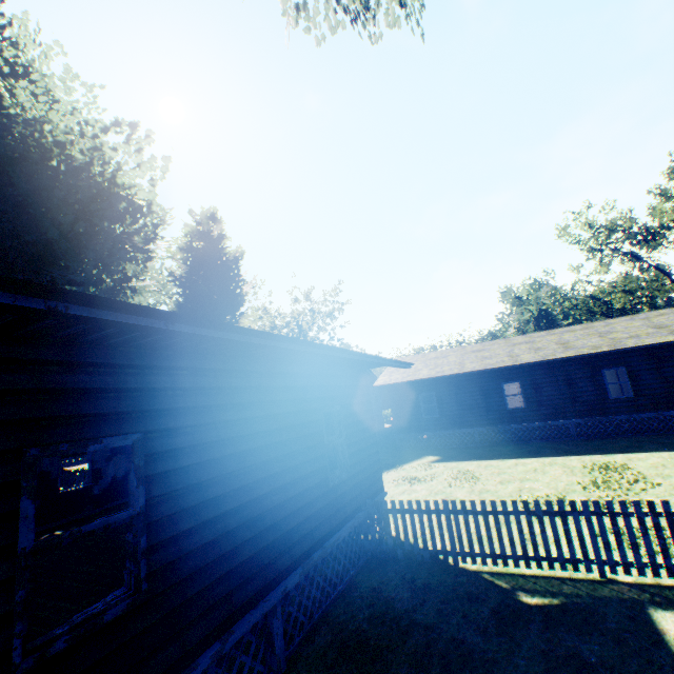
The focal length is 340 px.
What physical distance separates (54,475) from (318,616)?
33.7 ft

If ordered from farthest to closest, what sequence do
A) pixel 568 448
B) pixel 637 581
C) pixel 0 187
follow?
1. pixel 568 448
2. pixel 0 187
3. pixel 637 581

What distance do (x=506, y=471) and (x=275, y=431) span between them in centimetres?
1214

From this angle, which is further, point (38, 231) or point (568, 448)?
point (568, 448)

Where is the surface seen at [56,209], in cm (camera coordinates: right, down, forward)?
(-1245, -567, 1495)

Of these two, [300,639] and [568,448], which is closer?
[300,639]

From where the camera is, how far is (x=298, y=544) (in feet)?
18.4

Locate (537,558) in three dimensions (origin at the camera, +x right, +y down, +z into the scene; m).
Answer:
(3.80, 4.20, 6.38)

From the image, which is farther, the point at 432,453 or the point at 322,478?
the point at 432,453

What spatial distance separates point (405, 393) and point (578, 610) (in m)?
17.6

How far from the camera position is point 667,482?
10.1m

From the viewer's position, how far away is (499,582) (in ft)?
20.3

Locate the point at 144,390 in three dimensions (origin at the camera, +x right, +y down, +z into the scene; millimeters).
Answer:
(-2150, 595, 3770)

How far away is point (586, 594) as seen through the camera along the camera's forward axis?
5.55 metres

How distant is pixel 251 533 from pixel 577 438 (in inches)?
789

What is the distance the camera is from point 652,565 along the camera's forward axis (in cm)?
568

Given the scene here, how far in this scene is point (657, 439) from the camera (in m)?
15.9

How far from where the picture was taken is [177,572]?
3.68 metres

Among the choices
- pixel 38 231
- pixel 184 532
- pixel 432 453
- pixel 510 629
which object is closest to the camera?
pixel 184 532

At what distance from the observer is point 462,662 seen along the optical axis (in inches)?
177

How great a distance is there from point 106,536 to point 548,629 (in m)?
10.0

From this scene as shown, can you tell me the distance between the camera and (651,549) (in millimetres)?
5707

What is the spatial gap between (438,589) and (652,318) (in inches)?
895
